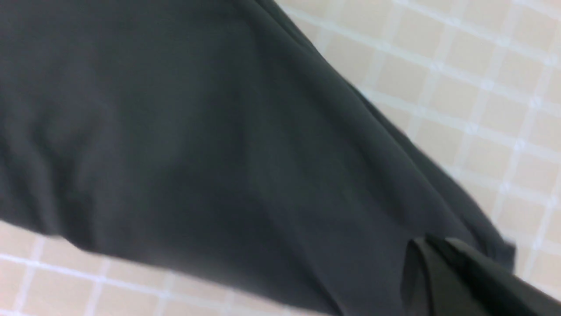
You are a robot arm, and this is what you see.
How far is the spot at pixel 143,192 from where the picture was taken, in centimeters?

That's 27.4 centimeters.

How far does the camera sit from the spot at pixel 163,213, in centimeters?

I'd say 27.9 centimeters.

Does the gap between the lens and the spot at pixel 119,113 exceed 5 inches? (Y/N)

Y

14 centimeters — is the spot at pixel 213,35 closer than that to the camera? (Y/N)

N

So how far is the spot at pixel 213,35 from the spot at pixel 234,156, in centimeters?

Somewhere around 8.6 centimeters.

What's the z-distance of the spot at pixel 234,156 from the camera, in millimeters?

The depth is 286 millimeters.

